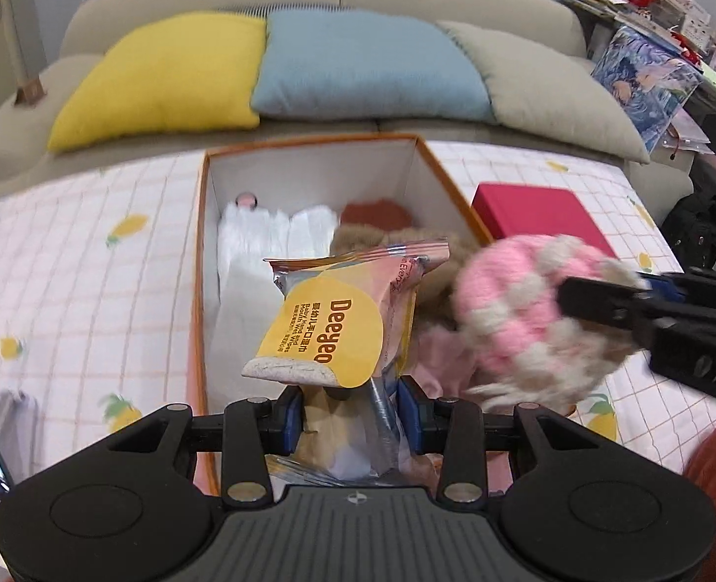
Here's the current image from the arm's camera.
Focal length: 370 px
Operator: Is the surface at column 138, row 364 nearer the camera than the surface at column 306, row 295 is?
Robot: no
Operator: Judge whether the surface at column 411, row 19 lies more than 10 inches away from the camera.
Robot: yes
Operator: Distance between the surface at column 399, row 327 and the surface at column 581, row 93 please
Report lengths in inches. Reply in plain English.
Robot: Best guess: 30.2 inches.
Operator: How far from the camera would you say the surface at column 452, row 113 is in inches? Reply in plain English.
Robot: The camera is 22.9 inches from the surface at column 452, row 113.
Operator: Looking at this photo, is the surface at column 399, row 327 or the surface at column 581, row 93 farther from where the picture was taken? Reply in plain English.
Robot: The surface at column 581, row 93, by depth.
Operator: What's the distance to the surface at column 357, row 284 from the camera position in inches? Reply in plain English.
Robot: Around 5.3 inches.
